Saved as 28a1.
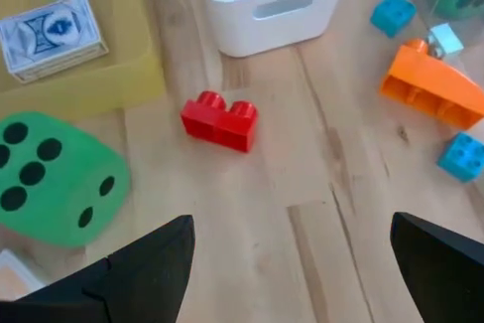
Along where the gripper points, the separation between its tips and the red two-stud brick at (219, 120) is 18.1 cm.
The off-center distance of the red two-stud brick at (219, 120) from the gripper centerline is 5.4 cm to the left.
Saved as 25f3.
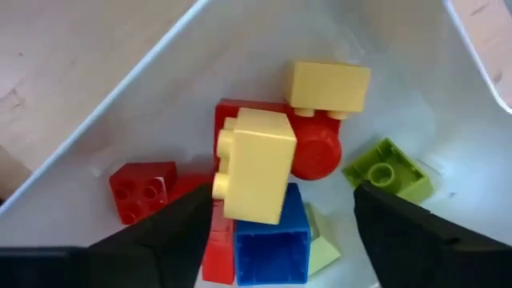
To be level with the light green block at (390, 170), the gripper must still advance 2.5 cm.
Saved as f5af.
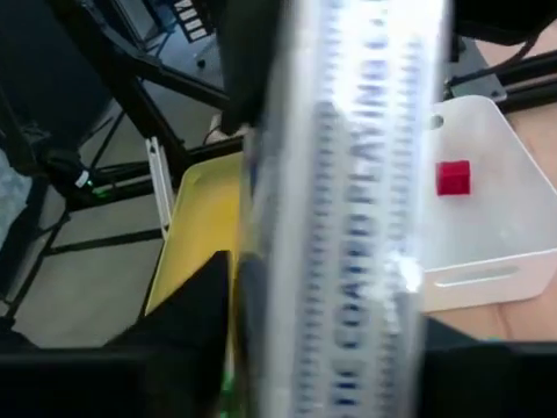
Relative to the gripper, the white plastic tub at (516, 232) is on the right.
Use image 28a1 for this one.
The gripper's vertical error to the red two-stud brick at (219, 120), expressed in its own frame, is 0.3 cm up.
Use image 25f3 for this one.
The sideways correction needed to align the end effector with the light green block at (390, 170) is 5.8 cm to the right.
